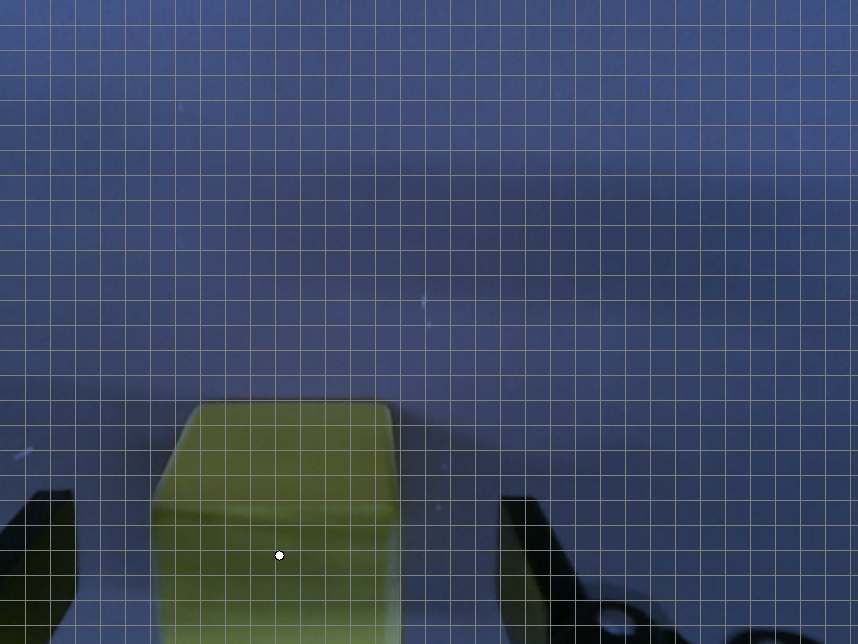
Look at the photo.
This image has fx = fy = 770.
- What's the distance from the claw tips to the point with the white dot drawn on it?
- about 1.6 centimeters
